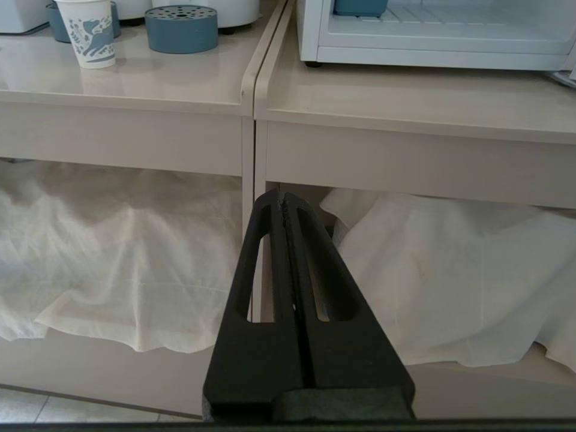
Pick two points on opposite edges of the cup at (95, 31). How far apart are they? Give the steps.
True size: about 5.8 cm
Edge pixels: (69, 35), (112, 29)
Size in the image = sqrt((112 - 69)^2 + (35 - 29)^2) = 43 px
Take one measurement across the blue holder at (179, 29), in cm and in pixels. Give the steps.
True size: about 11.2 cm
Edge pixels: (147, 29), (217, 29)
Size in the image = 217 - 147 = 70 px
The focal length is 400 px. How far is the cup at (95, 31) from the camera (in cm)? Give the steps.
Distance = focal length * true size / size in the image = 400 * 5.8 / 43 = 54.0 cm
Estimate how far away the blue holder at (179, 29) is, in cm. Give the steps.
Distance = focal length * true size / size in the image = 400 * 11.2 / 70 = 64.0 cm
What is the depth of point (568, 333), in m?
0.72
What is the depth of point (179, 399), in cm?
99.0
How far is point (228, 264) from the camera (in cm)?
76.0
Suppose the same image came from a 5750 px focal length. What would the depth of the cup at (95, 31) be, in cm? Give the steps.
Distance = focal length * true size / size in the image = 5750 * 5.8 / 43 = 775.6 cm
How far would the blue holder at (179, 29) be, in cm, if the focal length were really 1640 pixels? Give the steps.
Distance = focal length * true size / size in the image = 1640 * 11.2 / 70 = 262.4 cm
